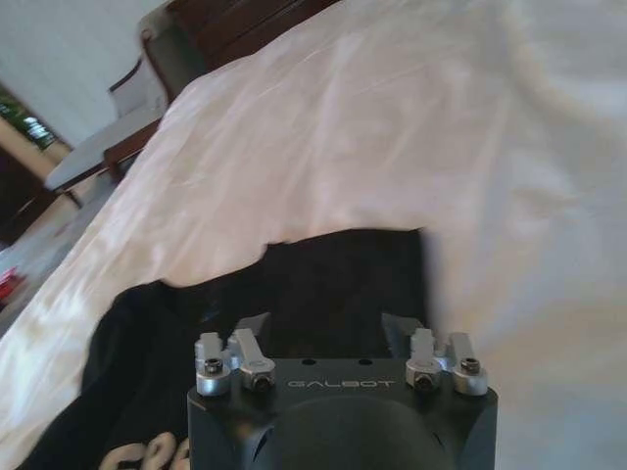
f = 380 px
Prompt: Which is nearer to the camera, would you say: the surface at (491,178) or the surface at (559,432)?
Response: the surface at (559,432)

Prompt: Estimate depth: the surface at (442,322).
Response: 29 cm

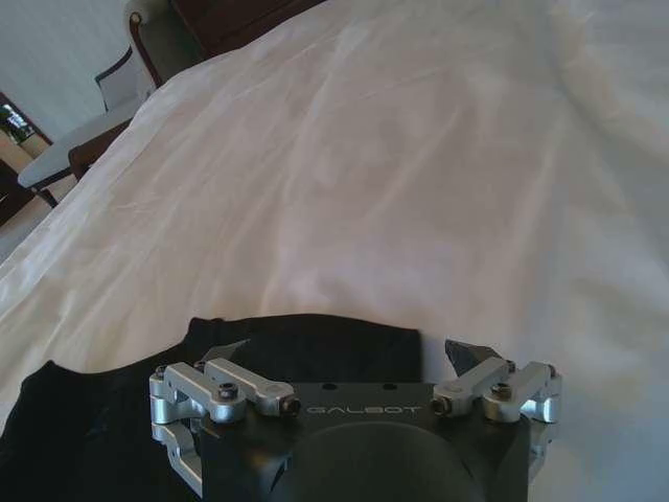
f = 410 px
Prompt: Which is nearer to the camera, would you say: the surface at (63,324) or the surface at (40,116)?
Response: the surface at (63,324)

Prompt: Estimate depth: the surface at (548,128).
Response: 30 cm

